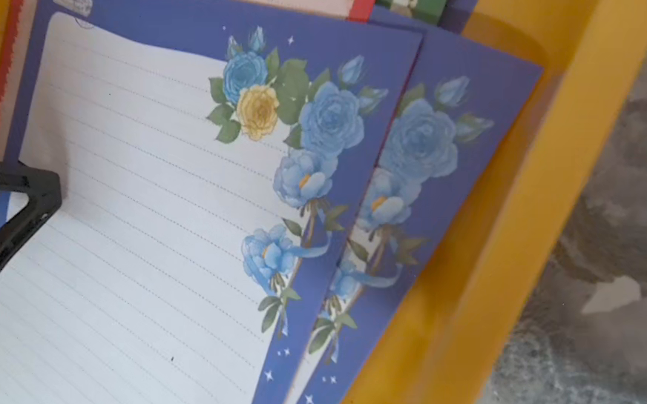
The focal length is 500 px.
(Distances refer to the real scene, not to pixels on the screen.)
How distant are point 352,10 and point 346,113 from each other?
0.028 metres

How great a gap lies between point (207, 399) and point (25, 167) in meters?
0.107

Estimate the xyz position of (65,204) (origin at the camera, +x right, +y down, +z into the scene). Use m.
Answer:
(-0.111, 0.001, 0.197)

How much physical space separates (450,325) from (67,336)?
17.3 cm

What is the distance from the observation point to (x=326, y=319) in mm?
156

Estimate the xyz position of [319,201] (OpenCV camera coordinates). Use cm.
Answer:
(-0.3, 0.0, 15.6)

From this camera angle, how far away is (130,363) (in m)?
0.183

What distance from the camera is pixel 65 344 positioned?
19.5 cm

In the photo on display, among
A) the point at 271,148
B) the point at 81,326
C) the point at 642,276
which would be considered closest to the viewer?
the point at 642,276

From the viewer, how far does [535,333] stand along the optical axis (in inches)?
5.80

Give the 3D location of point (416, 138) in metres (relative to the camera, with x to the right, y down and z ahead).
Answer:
(0.023, -0.016, 0.146)

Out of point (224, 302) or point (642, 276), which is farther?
point (224, 302)

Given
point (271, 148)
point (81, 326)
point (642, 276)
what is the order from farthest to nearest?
point (81, 326)
point (271, 148)
point (642, 276)

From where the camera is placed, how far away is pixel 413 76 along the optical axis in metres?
0.146

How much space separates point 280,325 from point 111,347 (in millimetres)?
77

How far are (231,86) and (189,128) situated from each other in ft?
0.070

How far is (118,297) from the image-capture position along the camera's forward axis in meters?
0.185

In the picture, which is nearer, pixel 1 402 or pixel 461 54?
pixel 461 54

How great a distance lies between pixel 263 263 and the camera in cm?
16.3

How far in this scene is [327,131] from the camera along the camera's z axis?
155 mm

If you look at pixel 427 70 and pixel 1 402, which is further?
pixel 1 402

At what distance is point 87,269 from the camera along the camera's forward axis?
191 mm

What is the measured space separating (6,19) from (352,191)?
182 millimetres
